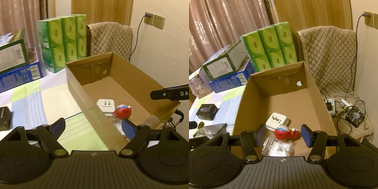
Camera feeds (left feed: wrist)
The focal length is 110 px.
Between the green carton at [7, 53] and pixel [91, 105], the object deeper in the scene is the green carton at [7, 53].
distance from the green carton at [7, 53] to the red toy at [122, 112] is roughly 0.487 m
The camera sees pixel [150, 57] at a depth of 0.769 m.
The distance from the camera to the blue carton at [16, 77] comes out to 0.428 m.
